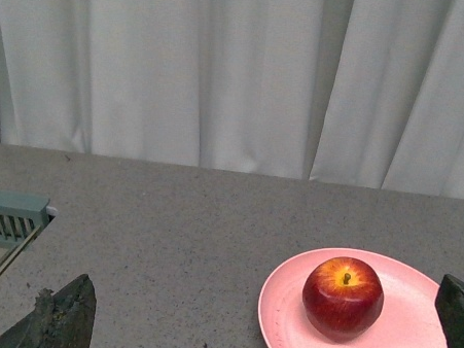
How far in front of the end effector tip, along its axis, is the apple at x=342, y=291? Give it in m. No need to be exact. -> 0.23
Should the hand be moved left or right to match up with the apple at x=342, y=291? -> right
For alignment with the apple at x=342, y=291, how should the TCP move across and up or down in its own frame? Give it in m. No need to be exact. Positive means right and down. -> 0.11, 0.20
